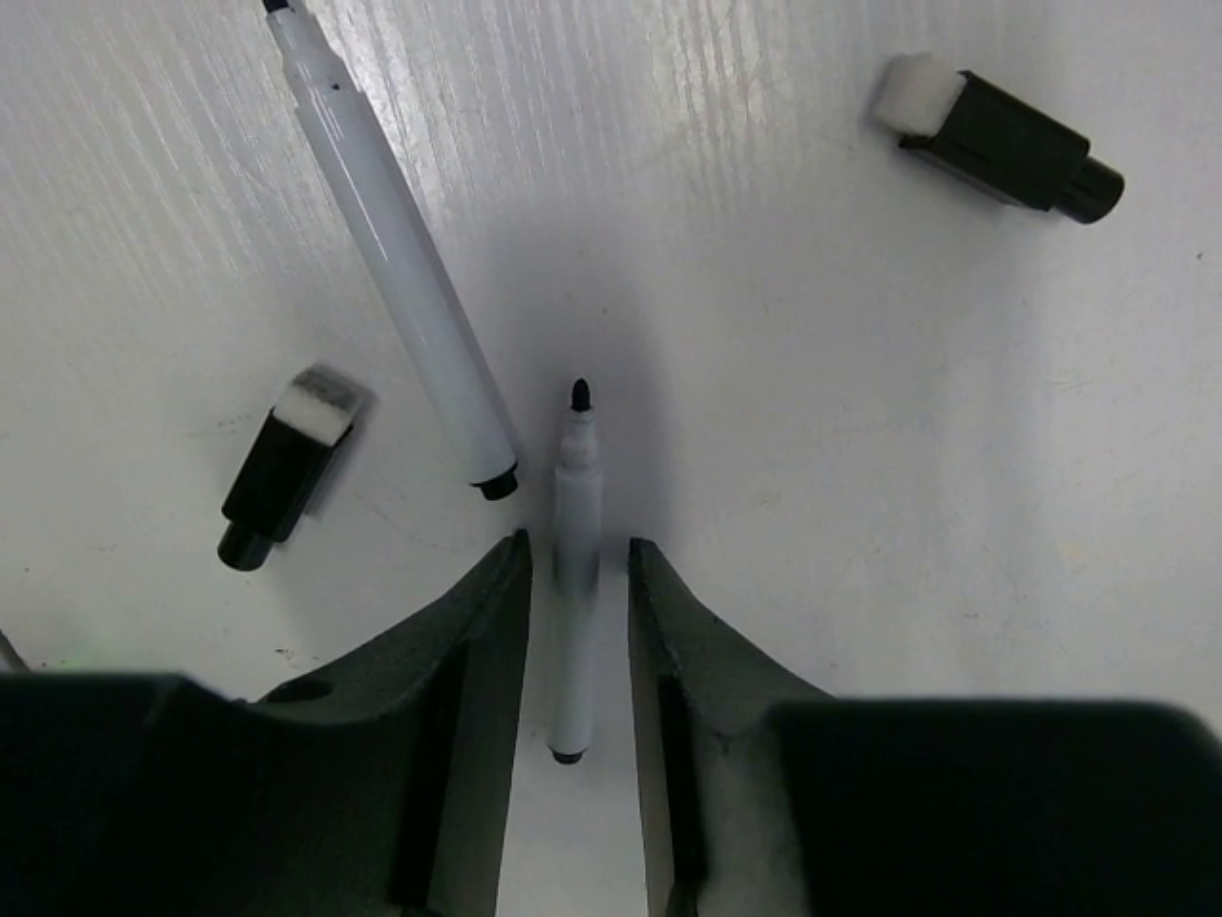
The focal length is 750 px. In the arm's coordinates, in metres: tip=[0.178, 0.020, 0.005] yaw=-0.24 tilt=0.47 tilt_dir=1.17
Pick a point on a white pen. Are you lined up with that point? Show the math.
White pen: at (337, 115)
Where the gripper would land: (578, 552)
Offset right in the image ≈ -0.037 m
Offset up in the image ≈ 0.079 m
Image right, in the arm's axes = (cos(yaw), sin(yaw)) = (cos(-0.24), sin(-0.24)) = (0.971, -0.238)
Image up, in the arm's axes = (-sin(yaw), cos(yaw)) = (0.238, 0.971)
Move = offset right × image right + offset up × image up = -0.037 × (0.971, -0.238) + 0.079 × (0.238, 0.971) = (-0.017, 0.086) m
New position = tip + move = (0.178, 0.020) + (-0.017, 0.086) = (0.161, 0.106) m
Length of the move = √((-0.017)² + 0.086²) = 0.088 m
Lined up (within 0.02 m)? 0.088 ≥ 0.02, so no
